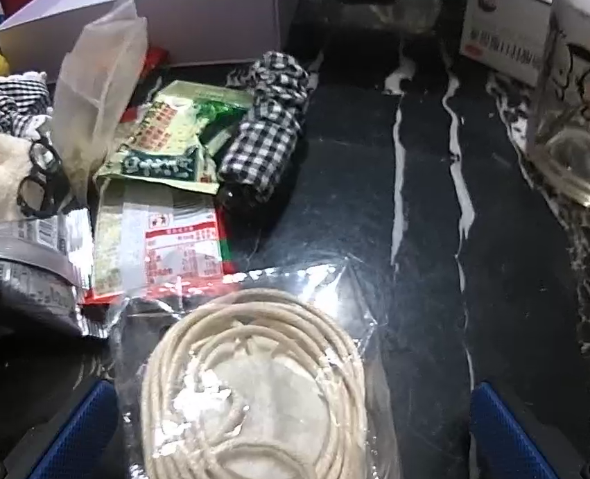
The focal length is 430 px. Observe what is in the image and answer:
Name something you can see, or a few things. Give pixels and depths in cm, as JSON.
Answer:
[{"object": "black marble table", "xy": [512, 209], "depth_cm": 17.1}]

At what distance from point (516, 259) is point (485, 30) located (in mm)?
172

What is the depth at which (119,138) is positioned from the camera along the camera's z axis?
7.09 inches

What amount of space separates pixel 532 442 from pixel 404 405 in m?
0.051

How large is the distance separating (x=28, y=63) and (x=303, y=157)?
0.791 ft

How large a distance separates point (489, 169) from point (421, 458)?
13.6 centimetres

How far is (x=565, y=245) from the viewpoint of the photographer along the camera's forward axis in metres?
0.157

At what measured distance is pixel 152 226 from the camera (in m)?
0.160

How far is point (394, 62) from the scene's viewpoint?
0.842 feet

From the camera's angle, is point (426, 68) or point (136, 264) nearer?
point (136, 264)

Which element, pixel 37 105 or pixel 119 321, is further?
pixel 37 105

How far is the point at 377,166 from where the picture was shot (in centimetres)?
19.1

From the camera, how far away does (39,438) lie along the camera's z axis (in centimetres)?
7.4

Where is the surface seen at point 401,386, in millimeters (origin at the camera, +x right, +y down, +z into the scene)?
(34, 46, 126)

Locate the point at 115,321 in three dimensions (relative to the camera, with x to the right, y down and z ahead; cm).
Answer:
(-6.5, 2.9, 14.2)

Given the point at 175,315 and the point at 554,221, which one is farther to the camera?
the point at 554,221

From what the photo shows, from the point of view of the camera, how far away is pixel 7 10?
0.964ft

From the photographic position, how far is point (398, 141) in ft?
0.663
